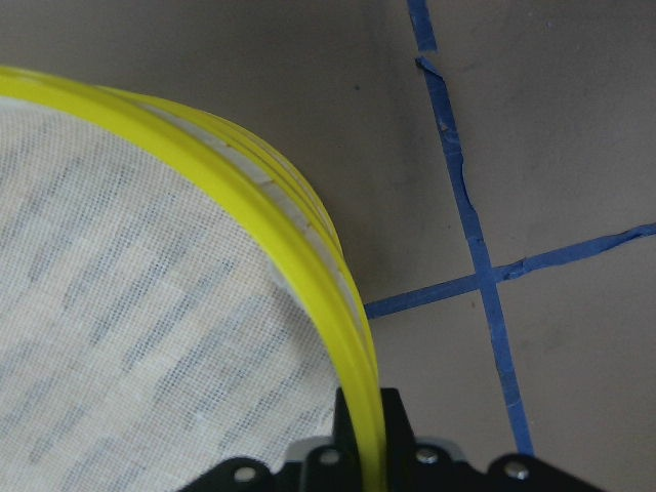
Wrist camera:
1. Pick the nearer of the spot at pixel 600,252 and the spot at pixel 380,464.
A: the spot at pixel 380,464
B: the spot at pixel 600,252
A
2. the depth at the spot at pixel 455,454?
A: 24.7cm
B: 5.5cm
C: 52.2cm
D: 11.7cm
D
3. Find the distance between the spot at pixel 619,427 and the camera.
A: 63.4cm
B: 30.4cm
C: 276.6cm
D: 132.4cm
B
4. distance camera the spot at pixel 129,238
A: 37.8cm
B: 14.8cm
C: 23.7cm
B
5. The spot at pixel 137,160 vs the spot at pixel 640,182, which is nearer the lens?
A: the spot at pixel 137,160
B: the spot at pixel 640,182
A
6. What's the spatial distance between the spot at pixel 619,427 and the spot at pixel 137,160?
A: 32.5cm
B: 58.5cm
A
